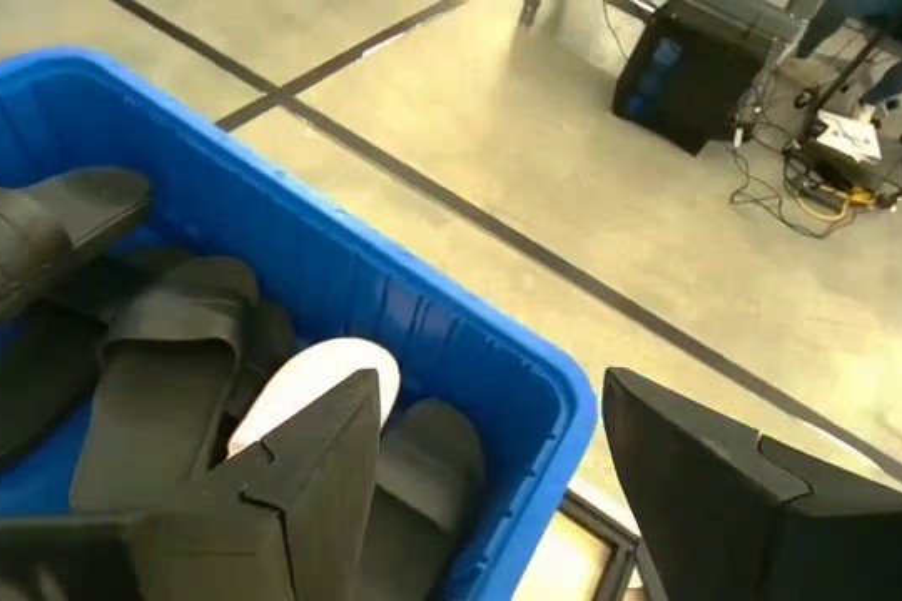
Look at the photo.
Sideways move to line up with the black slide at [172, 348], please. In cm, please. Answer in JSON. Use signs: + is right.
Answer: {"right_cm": -24.1}
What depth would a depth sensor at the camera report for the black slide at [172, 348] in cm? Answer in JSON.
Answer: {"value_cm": 44.5}
